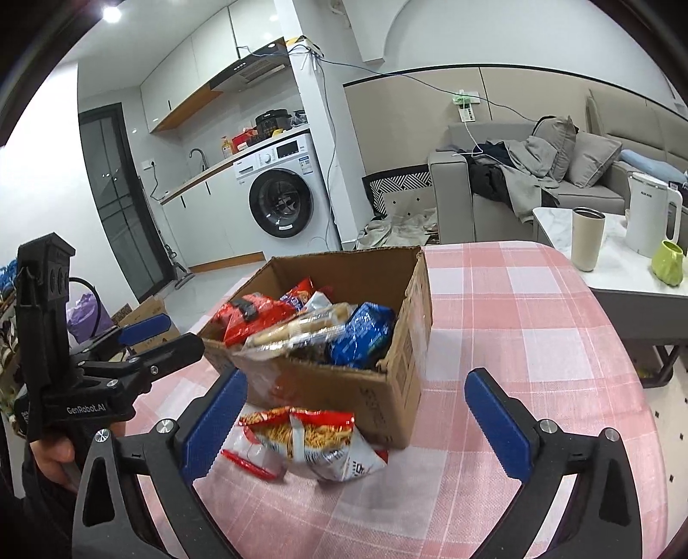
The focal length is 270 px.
[request] Find which of the point at (521, 229) and the point at (363, 207) lies farther from the camera.
[reply] the point at (363, 207)
[request] Would you say the point at (523, 136) or the point at (200, 420) is farther from the camera?
[reply] the point at (523, 136)
[request] What is the depth value of the point at (171, 112)?
[reply] 1.82 metres
[request] What's the depth to the point at (343, 103)?
[reply] 1.78 metres
[request] What depth does the camera see the point at (238, 223) at?
[reply] 2.30 metres
[request] How far from the point at (171, 112) is the point at (200, 420)?
[reply] 3.37 metres
[request] What is the distance between the point at (521, 229) and the point at (238, 223), measured point to point?
[reply] 2.36 metres
[request] In three-dimensional space, how far apart are the point at (343, 103) and the point at (363, 207)?
[reply] 0.96 metres
